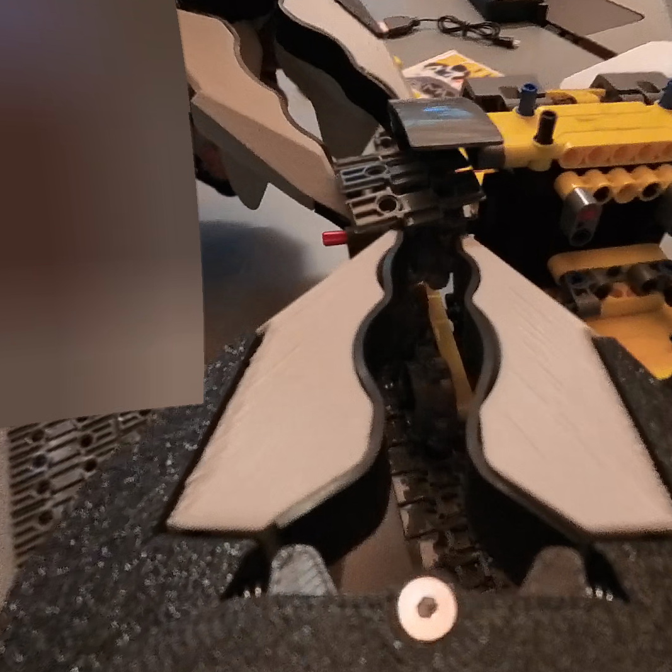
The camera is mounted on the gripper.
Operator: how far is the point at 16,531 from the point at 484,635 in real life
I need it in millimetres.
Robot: About 209 millimetres.
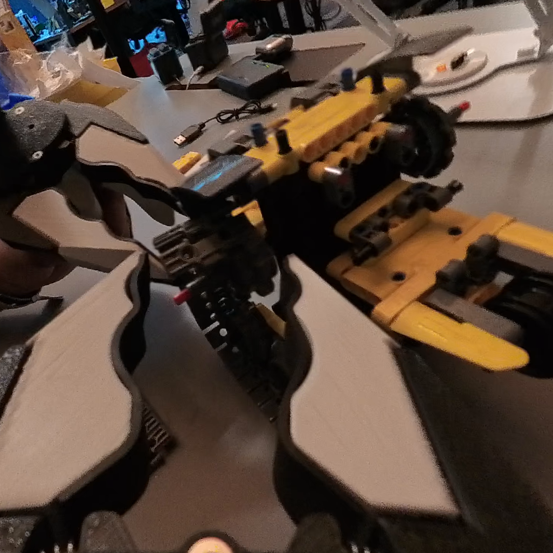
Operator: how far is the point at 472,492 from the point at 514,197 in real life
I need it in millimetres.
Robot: About 266 millimetres.
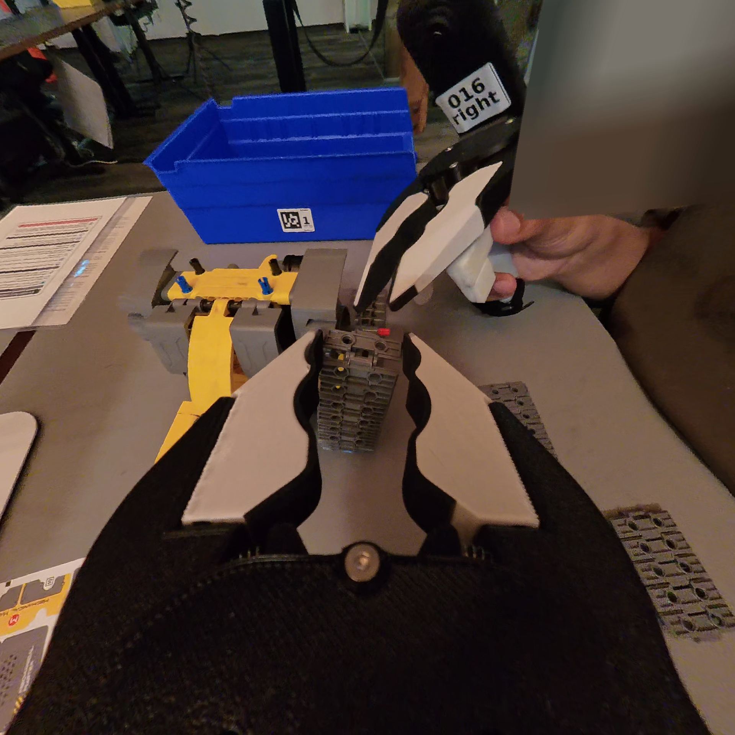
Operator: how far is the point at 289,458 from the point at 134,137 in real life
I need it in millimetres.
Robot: About 3834 millimetres.
